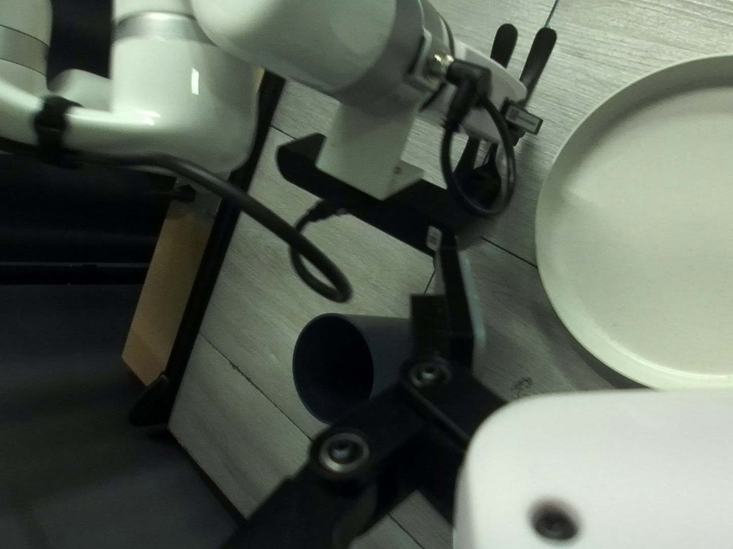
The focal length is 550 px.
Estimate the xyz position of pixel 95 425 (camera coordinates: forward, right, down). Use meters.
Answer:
(0.828, -0.395, 0.221)

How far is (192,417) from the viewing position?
81.3cm

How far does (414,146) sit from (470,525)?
538 mm

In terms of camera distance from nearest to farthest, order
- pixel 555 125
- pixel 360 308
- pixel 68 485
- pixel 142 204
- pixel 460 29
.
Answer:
pixel 555 125 → pixel 460 29 → pixel 360 308 → pixel 68 485 → pixel 142 204

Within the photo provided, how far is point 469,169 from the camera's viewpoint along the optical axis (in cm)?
46.6

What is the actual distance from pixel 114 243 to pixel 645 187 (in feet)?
3.446

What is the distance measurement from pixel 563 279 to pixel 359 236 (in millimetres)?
239

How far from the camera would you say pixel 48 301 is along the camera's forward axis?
3.388 feet

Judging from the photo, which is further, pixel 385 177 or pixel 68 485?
pixel 68 485

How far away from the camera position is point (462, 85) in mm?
330

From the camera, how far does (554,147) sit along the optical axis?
485 millimetres

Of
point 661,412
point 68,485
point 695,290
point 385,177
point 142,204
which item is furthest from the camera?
point 142,204

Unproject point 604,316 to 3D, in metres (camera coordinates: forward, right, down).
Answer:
(0.452, 0.201, 0.036)

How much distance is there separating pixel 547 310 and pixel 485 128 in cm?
18.4

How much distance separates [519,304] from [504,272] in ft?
0.109

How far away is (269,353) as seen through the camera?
712mm

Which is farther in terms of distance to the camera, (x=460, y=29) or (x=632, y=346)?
(x=460, y=29)

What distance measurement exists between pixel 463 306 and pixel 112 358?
971mm

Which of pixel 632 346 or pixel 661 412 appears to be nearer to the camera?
pixel 661 412

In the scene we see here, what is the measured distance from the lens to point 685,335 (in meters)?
0.415

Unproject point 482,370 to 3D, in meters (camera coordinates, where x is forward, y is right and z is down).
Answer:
(0.524, 0.113, 0.093)

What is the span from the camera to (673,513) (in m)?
0.063

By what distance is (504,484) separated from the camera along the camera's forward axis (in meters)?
0.069
